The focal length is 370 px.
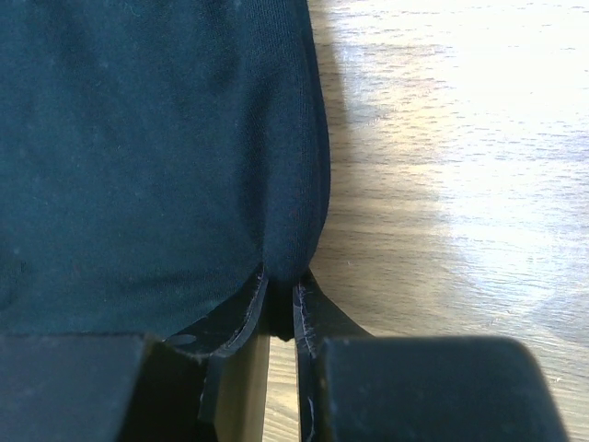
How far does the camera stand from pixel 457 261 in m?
0.131

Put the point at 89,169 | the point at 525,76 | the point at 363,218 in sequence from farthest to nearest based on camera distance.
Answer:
1. the point at 89,169
2. the point at 363,218
3. the point at 525,76

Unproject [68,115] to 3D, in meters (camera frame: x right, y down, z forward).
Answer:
(-0.098, -0.047, 0.155)

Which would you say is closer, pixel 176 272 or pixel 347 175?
pixel 347 175

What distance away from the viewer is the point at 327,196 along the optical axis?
0.135 metres

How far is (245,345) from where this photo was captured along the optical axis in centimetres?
6.8

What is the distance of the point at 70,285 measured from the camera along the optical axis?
183 mm

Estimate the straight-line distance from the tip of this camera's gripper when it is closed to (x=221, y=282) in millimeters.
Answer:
29

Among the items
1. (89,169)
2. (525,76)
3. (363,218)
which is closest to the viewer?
(525,76)

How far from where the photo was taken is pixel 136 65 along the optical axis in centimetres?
14.0

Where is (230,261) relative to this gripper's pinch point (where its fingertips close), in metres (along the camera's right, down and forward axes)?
(-0.022, -0.003, 0.004)

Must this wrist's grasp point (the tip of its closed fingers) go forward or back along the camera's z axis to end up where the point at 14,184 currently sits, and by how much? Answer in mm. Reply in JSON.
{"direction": "forward", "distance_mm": 26}

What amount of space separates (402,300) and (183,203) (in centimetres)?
9.7

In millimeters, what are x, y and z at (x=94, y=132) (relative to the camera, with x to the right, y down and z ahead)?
(-86, -39, 154)

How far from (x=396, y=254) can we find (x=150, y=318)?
11.8 centimetres

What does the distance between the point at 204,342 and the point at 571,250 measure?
12.0 centimetres

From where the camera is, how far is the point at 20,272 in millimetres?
190

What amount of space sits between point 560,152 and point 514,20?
1.63 inches

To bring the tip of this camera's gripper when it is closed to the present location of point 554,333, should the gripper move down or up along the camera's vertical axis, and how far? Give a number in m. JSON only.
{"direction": "down", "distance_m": 0.020}

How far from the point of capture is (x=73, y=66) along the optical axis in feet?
0.485

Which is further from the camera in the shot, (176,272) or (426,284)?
(176,272)

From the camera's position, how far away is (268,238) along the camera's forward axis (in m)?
0.137

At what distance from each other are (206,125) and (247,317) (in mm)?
82

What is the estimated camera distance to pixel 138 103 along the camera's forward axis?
145 millimetres

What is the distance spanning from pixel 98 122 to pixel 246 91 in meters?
0.071

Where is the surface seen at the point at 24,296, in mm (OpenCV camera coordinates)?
(-147, 39, 194)

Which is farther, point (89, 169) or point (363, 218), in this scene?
point (89, 169)
